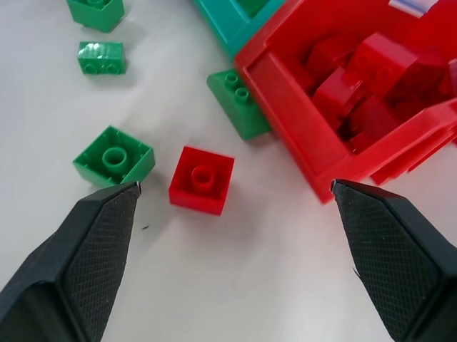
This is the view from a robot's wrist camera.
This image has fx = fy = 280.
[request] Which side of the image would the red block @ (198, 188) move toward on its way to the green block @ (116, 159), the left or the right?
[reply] left
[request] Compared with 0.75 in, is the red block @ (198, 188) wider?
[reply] Yes
